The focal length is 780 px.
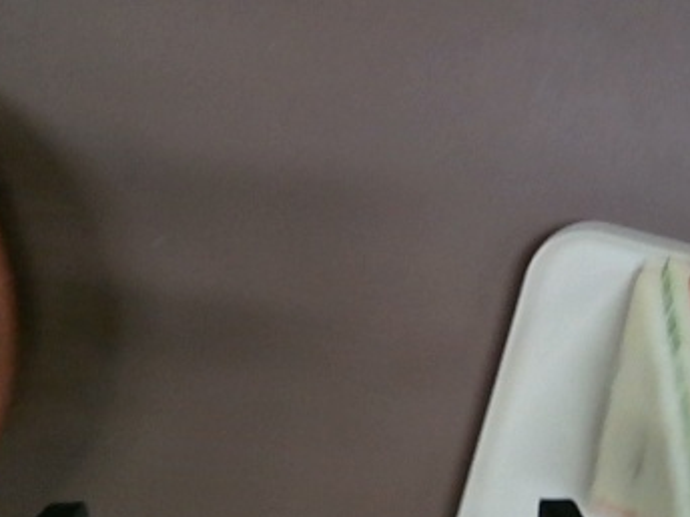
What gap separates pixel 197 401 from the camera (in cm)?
44.3

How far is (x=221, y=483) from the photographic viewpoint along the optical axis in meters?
0.450

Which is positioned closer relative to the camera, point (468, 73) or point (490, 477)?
point (468, 73)

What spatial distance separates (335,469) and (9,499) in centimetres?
18.0

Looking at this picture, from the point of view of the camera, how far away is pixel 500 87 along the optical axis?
0.407m

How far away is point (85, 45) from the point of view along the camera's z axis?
419 millimetres

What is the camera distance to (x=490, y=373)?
16.92 inches

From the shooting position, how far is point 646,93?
0.401 meters

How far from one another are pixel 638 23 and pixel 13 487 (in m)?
0.426

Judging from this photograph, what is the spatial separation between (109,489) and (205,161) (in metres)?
0.190

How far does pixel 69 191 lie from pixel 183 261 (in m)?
0.071

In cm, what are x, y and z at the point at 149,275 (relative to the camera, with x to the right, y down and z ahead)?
(-10.5, 0.8, 43.5)

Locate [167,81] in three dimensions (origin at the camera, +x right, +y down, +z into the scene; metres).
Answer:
(-0.094, -0.095, 0.419)

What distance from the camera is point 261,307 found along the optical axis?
0.433m

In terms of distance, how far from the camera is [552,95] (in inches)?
15.95

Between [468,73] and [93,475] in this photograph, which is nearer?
[468,73]

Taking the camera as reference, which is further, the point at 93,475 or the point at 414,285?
the point at 93,475

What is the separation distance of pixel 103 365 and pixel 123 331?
0.072 ft

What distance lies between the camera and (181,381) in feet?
1.452

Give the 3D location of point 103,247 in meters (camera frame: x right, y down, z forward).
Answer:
(-0.129, -0.007, 0.434)

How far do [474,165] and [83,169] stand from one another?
210mm
